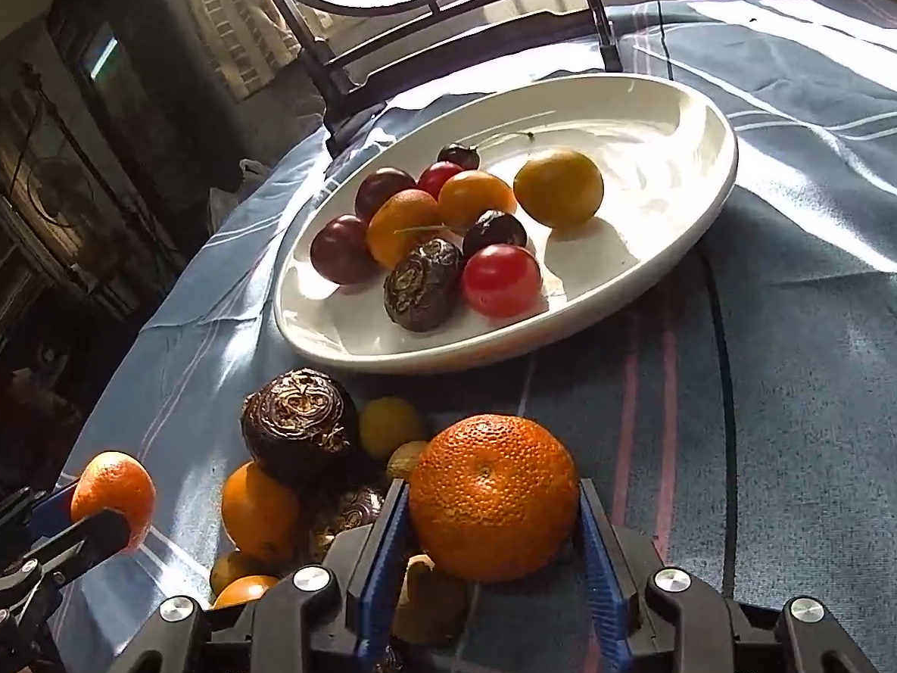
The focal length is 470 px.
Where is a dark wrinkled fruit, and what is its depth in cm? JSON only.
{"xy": [422, 291], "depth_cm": 19.2}
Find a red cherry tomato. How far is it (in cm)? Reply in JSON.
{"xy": [501, 276], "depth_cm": 17.1}
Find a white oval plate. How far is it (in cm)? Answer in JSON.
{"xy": [665, 150], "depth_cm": 21.9}
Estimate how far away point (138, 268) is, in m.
1.951
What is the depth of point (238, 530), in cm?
14.5
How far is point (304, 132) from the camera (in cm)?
113.6
